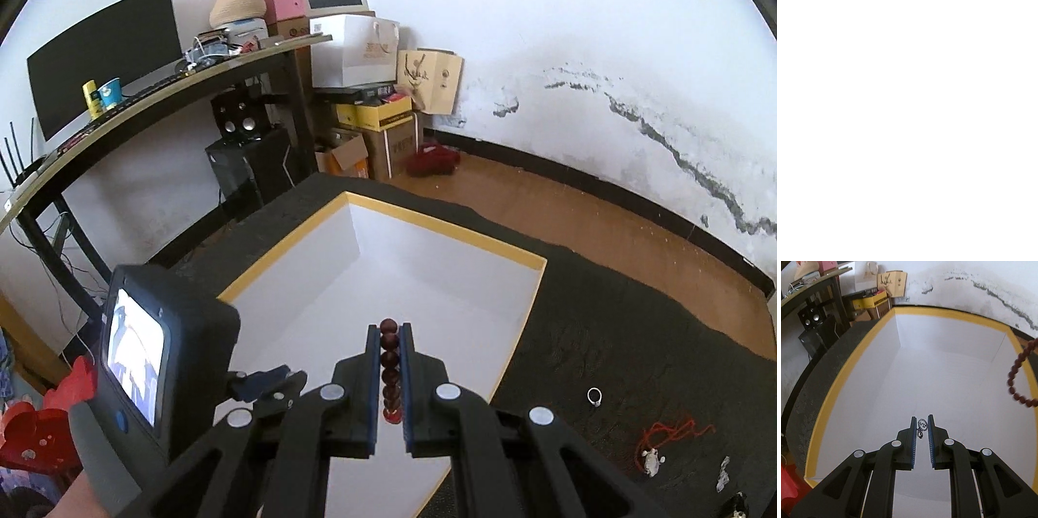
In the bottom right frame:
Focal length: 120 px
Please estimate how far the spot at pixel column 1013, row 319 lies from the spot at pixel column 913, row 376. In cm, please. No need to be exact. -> 166
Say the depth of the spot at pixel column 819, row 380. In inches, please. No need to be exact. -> 11
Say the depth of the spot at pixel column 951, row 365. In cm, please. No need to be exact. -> 25
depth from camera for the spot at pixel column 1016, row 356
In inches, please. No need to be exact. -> 6
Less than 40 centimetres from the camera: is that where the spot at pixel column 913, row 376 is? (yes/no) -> Yes.
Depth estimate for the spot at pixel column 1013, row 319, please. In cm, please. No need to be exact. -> 90
